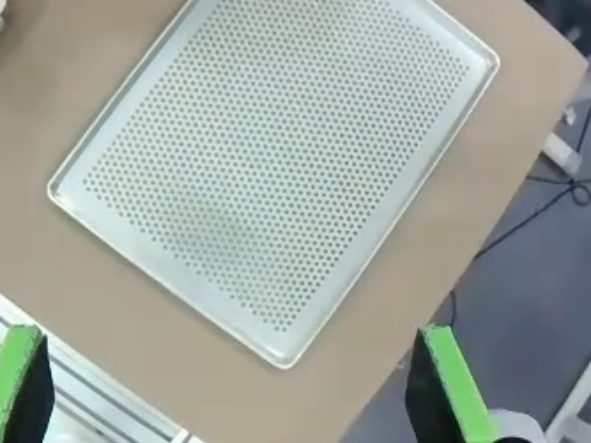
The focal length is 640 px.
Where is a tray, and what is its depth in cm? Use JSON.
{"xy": [280, 123], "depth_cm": 64.7}
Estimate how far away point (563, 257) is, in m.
1.548
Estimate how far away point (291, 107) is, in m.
0.649
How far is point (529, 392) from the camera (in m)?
1.523
